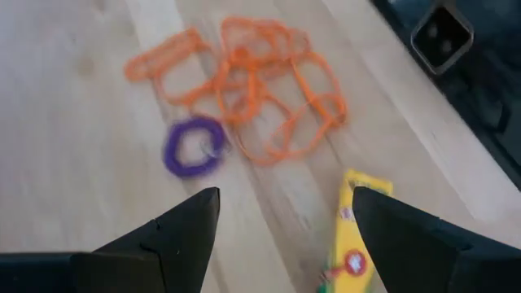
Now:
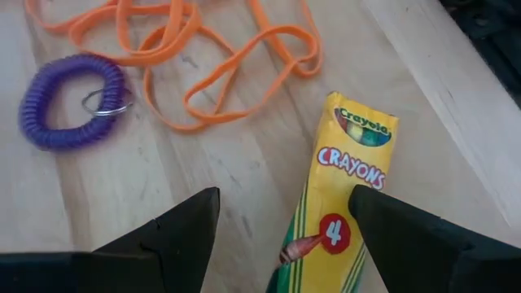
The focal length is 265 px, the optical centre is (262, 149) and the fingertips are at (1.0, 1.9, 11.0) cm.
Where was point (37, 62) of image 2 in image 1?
[165, 121]
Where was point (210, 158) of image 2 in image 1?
[280, 180]
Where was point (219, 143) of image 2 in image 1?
[285, 171]
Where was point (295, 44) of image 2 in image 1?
[330, 106]
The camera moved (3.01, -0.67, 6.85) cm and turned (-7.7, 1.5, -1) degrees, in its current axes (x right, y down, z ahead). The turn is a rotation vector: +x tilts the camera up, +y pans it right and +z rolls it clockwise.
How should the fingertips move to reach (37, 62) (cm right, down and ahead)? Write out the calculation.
In image 1: (165, 121)
Lens distortion: small
Corrected for the turn = (165, 121) rotated by (7.7, -1.5, 1) degrees = (155, 82)
Shift in x = 155 − 37 = 118 px
Pixels from centre = 155 − 262 = -107 px
Depth = (focal length × move right − pixels from centre × move ahead) ÷ shift = (265 × 3.01 − (-107) × 6.85) ÷ 118 = (797.65 − (-732.95)) ÷ 118 = 1530.6 ÷ 118 = 13.0 cm
Right of the camera ≈ -11.3 cm
Down from the camera ≈ -4.3 cm
Offset = (right, down, depth) − fingertips = (-11.3, -4.3, 13.0) − (1.0, 1.9, 11.0) = (-12.3, -6.2, 2.0) cm
Is that point where the fingertips would close? no
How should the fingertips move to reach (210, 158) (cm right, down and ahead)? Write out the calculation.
In image 1: (280, 180)
Lens distortion: small
Corrected for the turn = (280, 180) rotated by (7.7, -1.5, 1) degrees = (273, 144)
Shift in x = 273 − 210 = 63 px
Pixels from centre = 273 − 262 = 11 px
Depth = (focal length × move right − pixels from centre × move ahead) ÷ shift = (265 × 3.01 − 11 × 6.85) ÷ 63 = (797.65 − 75.35) ÷ 63 = 722.3 ÷ 63 = 11.5 cm
Right of the camera = (x − centre x) × depth ÷ focal length = (210 − 262) × 11.5 ÷ 265 = -2.3 cm
Down from the camera = (y − centre y) × depth ÷ focal length = (158 − 149) × 11.5 ÷ 265 = 0.4 cm
Offset = (right, down, depth) − fingertips = (-2.3, 0.4, 11.5) − (1.0, 1.9, 11.0) = (-3.3, -1.5, 0.5) cm
Is that point where the fingertips would close? maybe
